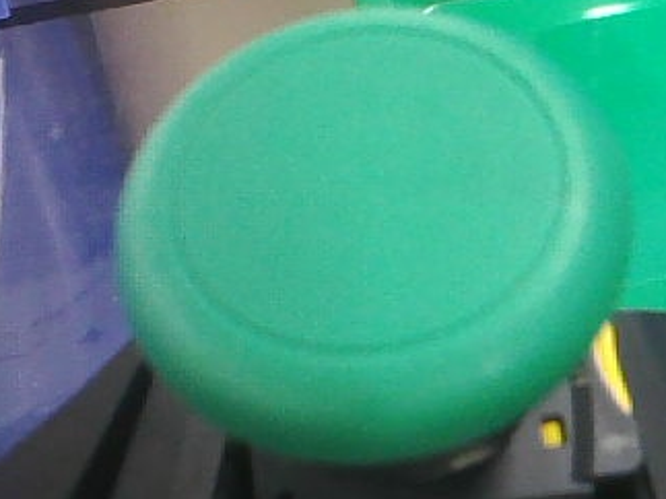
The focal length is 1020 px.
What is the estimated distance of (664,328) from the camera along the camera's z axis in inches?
4.15

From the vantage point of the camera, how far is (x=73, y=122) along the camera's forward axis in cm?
37.9

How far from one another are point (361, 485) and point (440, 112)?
1.36 inches

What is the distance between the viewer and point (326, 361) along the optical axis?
6.6 centimetres

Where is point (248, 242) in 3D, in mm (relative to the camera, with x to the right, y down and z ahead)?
(-6, -1, 72)

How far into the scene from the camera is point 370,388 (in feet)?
0.22

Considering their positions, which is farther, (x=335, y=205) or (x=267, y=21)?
(x=267, y=21)

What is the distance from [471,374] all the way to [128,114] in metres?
0.33

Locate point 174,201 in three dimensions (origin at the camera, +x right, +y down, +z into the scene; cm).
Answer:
(-1.1, -0.4, 7.4)

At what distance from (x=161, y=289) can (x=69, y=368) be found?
0.784 ft

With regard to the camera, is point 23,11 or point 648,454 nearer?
point 648,454

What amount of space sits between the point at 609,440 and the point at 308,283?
0.122 feet

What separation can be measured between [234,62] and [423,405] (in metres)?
0.03

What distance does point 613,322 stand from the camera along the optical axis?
4.14 inches

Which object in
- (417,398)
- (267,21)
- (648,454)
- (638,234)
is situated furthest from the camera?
(267,21)

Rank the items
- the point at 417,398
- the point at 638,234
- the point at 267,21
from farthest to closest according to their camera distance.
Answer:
the point at 267,21
the point at 638,234
the point at 417,398

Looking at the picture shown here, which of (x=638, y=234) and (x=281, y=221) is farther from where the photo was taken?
(x=638, y=234)

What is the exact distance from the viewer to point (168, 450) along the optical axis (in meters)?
0.10

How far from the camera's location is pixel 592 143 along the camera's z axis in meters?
0.07

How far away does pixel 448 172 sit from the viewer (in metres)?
0.07

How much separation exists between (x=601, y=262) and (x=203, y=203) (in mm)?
28

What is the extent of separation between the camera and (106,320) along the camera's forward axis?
1.020 ft

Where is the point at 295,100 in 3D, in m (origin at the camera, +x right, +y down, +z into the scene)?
(-0.003, -0.011, 0.077)
